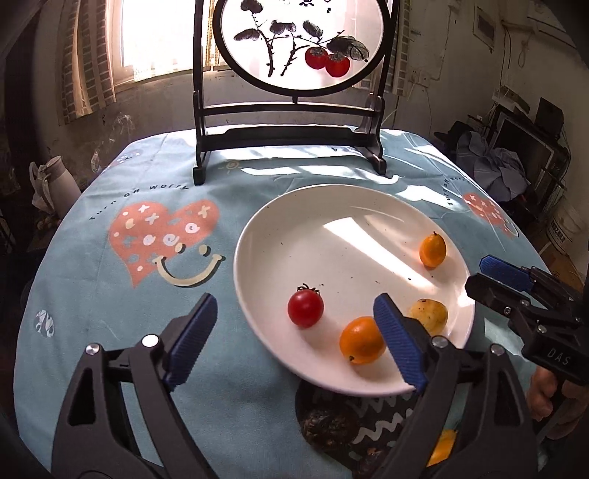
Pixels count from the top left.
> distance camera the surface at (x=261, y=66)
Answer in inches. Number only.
12.3
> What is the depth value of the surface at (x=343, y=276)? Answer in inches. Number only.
9.0
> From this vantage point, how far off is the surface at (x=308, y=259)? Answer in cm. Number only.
24.0
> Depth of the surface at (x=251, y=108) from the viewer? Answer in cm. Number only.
34.7
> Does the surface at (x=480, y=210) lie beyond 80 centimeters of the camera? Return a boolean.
false
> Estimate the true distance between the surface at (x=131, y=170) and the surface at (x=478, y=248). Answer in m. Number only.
0.641
